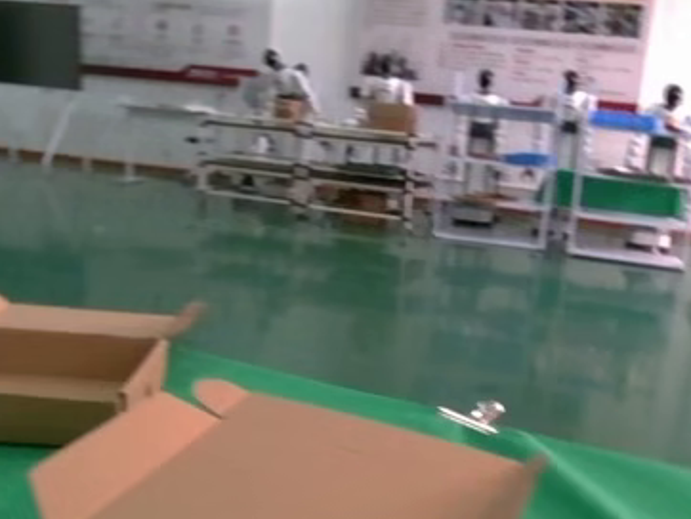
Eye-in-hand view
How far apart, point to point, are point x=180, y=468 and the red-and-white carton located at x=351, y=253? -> I'd need a view that shows the red-and-white carton, and this one doesn't.
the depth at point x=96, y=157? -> It's 23.9 feet away.
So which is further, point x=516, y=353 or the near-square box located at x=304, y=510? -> Point x=516, y=353 is farther.
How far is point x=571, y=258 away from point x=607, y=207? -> About 1.4 feet apart.
